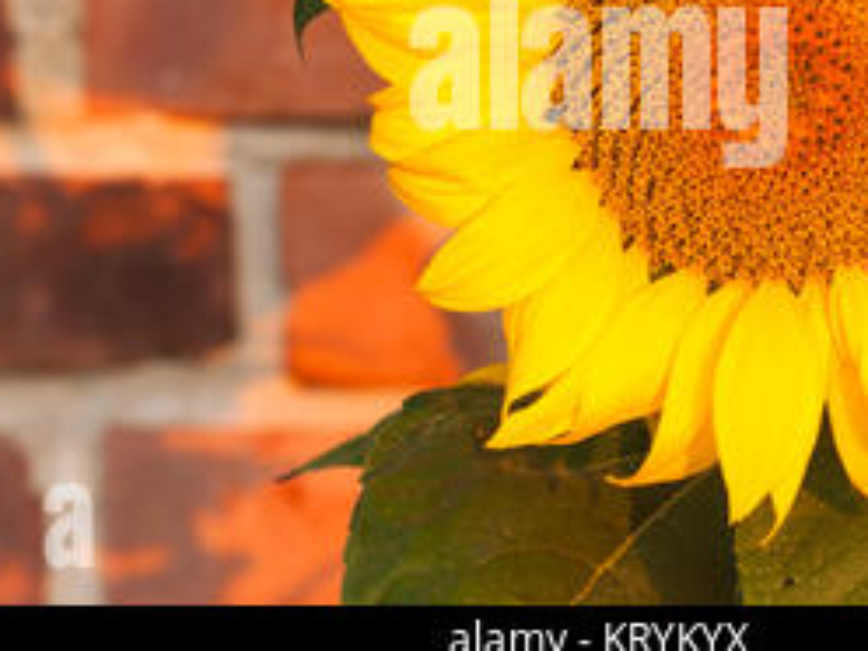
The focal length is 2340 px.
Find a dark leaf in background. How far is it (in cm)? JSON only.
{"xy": [526, 519], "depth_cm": 50.9}
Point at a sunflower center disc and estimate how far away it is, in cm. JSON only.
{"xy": [838, 68], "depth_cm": 47.9}
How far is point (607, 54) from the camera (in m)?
0.492
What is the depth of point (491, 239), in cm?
49.0
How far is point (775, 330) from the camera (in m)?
0.491
